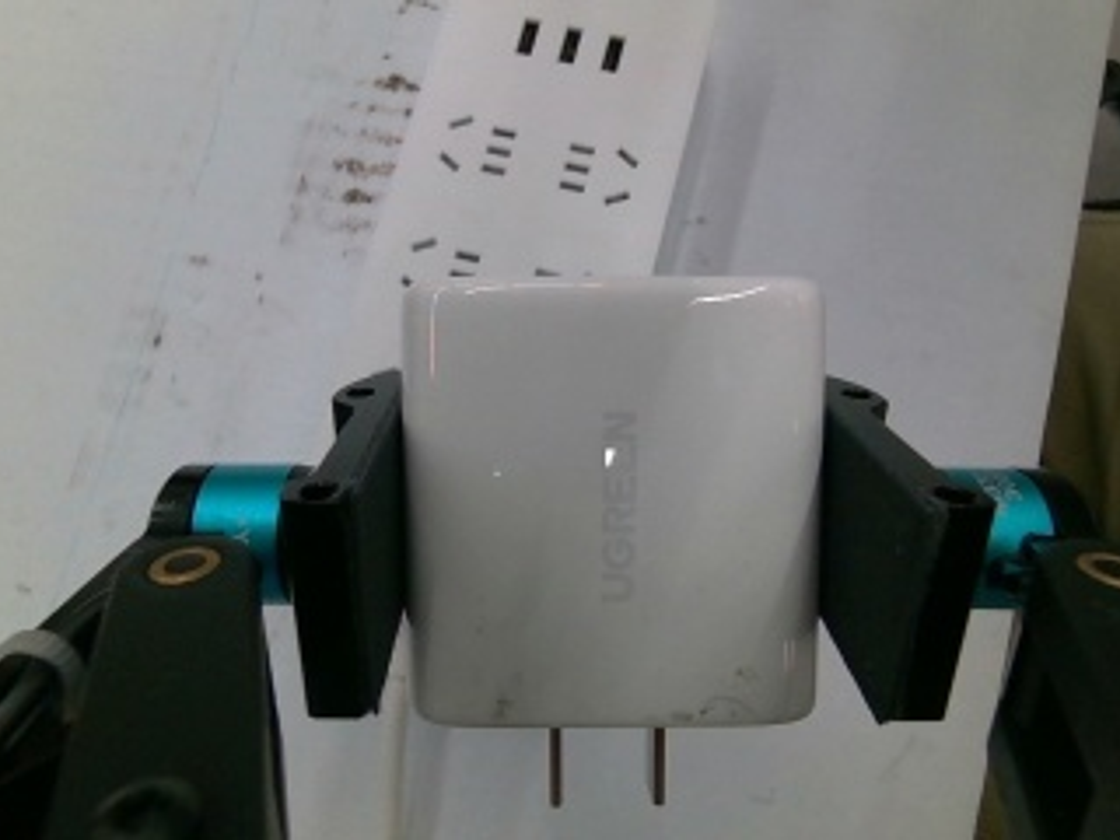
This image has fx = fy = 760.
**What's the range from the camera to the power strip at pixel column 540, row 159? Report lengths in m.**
0.235

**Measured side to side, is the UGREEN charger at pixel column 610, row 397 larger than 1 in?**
yes

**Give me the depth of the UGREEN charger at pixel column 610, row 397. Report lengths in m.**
0.073

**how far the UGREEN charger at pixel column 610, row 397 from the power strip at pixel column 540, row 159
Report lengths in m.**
0.180

